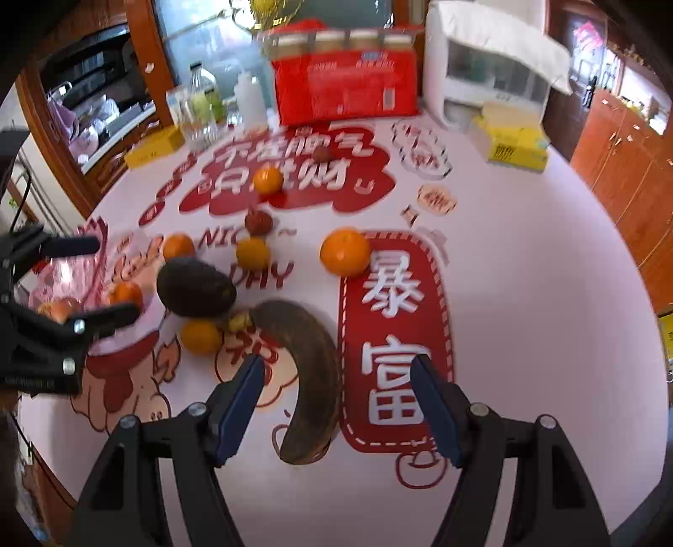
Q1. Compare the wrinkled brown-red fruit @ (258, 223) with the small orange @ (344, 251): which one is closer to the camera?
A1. The small orange.

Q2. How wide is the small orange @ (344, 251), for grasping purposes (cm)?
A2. About 4cm.

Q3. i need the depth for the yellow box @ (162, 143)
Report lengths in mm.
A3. About 446mm.

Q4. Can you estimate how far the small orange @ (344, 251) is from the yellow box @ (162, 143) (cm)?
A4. About 59cm.

